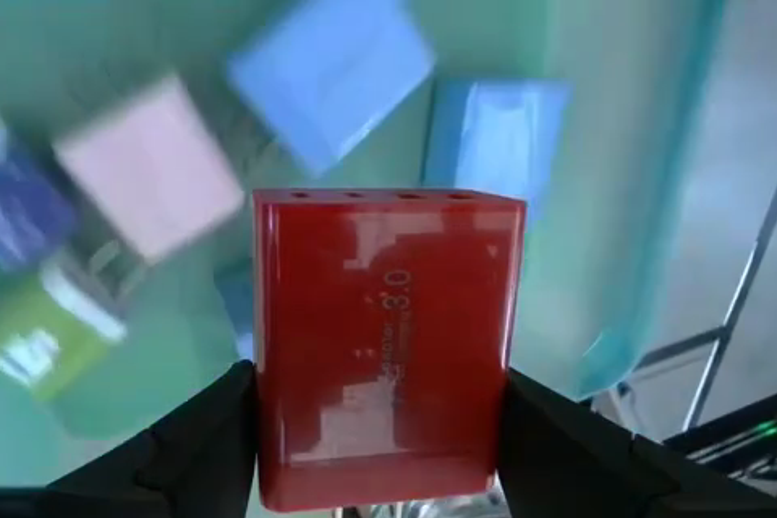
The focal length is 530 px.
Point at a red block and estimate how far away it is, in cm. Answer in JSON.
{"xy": [381, 347], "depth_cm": 8.7}
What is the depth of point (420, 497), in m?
0.095
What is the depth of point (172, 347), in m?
0.225
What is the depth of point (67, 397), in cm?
21.7
